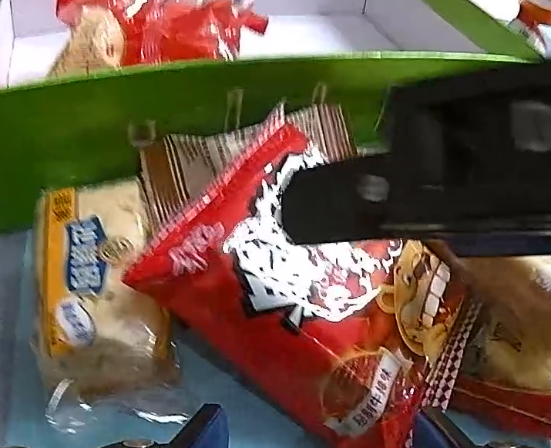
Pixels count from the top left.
Point x=544, y=203 vs point x=505, y=433, which is nearer the lens? -> point x=544, y=203
Which of the two, point x=5, y=358 or point x=60, y=338, is further from the camera? -> point x=5, y=358
Find the depth of point x=130, y=251. Answer in inches. Number only. -> 7.3
Where along the depth axis is point x=410, y=395, counting from the camera in inches? Number only. -> 6.6
Checking: how far is point x=256, y=437 from my camera right now in inches? Number only. -> 6.8
How much is the distance from point x=5, y=358 to point x=130, y=251 in inches? Number only. -> 2.4
